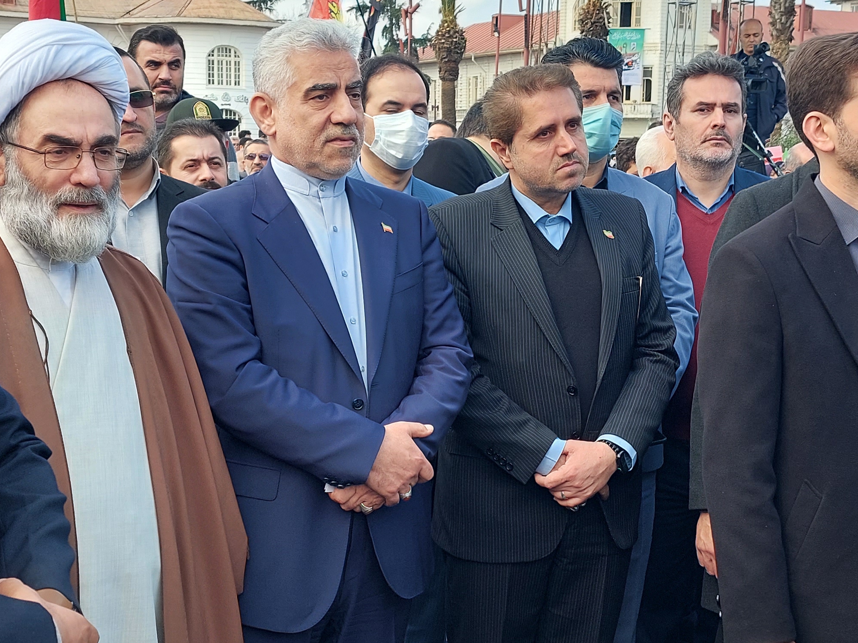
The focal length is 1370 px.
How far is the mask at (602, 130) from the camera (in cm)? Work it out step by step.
Edge pixels: (599, 104), (599, 161)
Actual span ≈ 12.2 cm
Span in the image = 161 − 104 = 57 px
Depth = focal length × actual span ÷ span in the image = 1370 × 12.2 ÷ 57 = 293.2 cm
